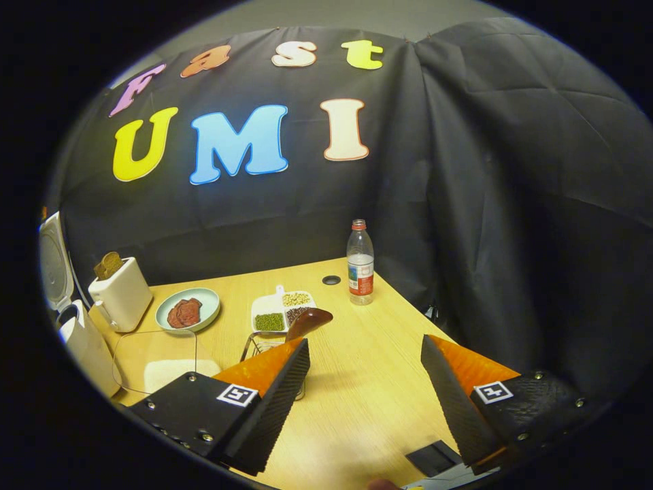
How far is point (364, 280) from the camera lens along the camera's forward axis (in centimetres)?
47.5

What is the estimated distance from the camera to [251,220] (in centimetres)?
70.9

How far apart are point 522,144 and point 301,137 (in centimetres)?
69.3

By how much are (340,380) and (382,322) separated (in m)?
0.179

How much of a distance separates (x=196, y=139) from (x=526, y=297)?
1.168 metres

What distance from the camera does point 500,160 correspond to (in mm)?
433

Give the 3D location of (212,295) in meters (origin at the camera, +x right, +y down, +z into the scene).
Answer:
(-0.324, 0.153, 0.537)

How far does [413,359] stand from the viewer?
0.308 metres

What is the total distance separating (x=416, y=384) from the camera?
0.254 metres

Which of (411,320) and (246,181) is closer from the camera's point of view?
(411,320)

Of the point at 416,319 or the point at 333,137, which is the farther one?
the point at 333,137

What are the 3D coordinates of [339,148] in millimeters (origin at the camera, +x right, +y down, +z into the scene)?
(35, -385, 701)

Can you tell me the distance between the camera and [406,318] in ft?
1.395

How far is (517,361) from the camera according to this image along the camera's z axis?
37.7cm

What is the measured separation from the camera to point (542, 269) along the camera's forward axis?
0.356 m

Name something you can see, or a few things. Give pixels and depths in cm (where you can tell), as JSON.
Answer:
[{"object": "water bottle", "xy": [360, 263]}, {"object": "wire holder", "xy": [254, 348]}, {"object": "toaster", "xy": [119, 294]}, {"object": "wooden spoon", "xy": [307, 321], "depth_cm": 22.1}]

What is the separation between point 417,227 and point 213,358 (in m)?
0.777

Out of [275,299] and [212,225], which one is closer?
[275,299]
